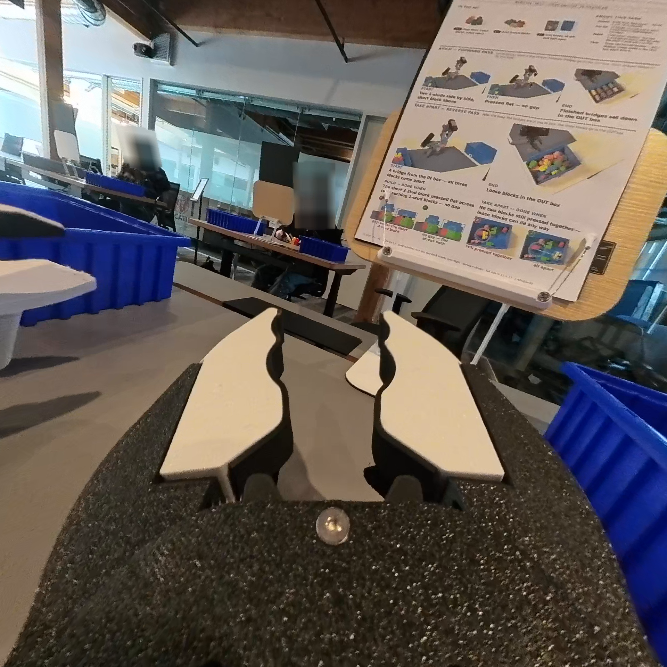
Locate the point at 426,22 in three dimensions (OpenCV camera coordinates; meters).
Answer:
(0.983, -3.303, 2.971)

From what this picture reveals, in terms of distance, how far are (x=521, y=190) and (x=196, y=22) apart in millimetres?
5811

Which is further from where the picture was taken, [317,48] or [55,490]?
[317,48]

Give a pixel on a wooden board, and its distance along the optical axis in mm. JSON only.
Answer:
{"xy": [646, 223], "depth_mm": 312}

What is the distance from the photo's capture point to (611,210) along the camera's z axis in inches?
12.63

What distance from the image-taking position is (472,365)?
3.56 inches

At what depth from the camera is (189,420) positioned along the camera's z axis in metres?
0.07

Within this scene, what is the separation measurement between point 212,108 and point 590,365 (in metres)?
5.85

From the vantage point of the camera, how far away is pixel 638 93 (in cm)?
32.6

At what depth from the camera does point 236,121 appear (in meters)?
4.22

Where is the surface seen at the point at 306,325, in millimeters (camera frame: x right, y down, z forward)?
(-49, -15, 519)

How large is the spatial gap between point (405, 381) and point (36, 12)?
6064 mm

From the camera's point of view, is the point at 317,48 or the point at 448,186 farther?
the point at 317,48

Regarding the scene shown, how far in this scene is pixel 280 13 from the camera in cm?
345.6

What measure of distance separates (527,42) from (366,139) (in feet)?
12.69

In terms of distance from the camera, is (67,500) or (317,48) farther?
(317,48)

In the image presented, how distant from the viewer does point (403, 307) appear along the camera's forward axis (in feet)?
12.78

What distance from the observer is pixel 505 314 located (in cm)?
382.9
